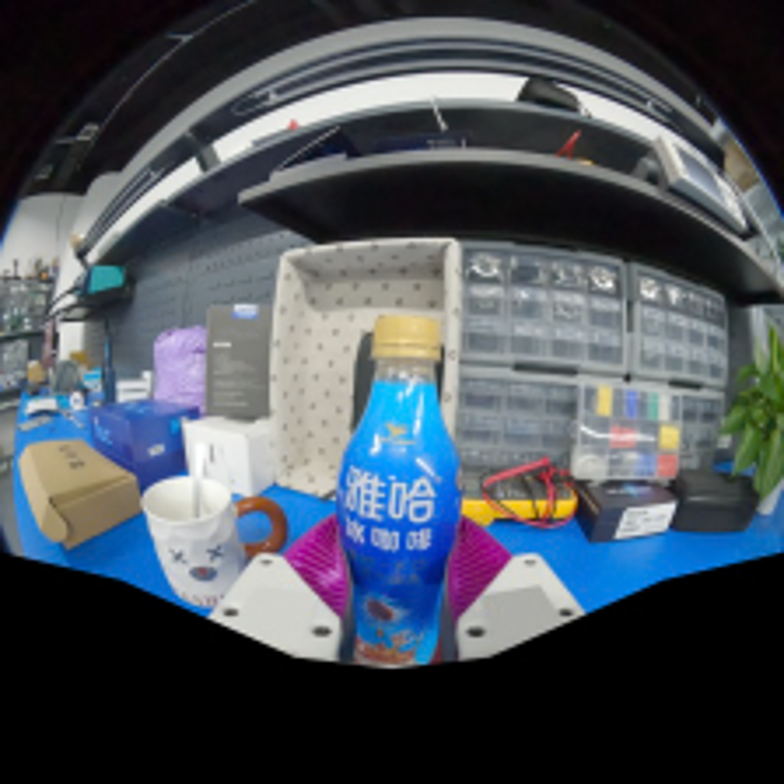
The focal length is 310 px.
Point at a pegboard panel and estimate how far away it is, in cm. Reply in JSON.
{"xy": [243, 271], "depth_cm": 73.0}
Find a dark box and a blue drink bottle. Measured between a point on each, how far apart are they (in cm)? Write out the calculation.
Dark box: at (631, 512), depth ≈ 26.0 cm
Blue drink bottle: at (397, 491), depth ≈ 10.2 cm
Offset across the image ≈ 31.0 cm
Depth offset = 26.0 - 10.2 = 15.8 cm
Straight-line distance = √(offset across the image² + depth offset²) = √(31.0² + 15.8²) = 34.8 cm
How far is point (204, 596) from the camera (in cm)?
15.8
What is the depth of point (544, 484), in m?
0.369
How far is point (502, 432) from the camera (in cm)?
42.9
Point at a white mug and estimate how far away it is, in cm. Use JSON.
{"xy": [194, 530], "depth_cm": 15.7}
